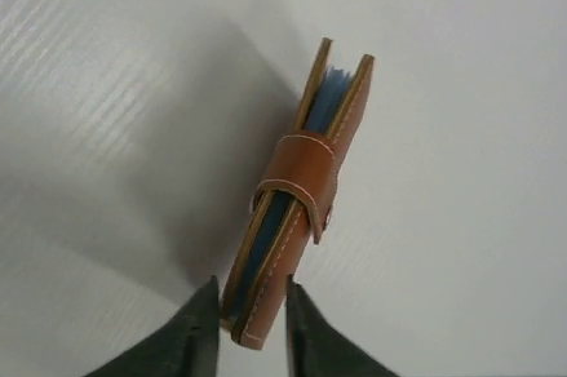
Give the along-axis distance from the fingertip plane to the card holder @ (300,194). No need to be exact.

approximately 3 centimetres

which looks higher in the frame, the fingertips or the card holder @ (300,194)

the card holder @ (300,194)

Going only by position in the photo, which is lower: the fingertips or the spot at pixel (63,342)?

the spot at pixel (63,342)

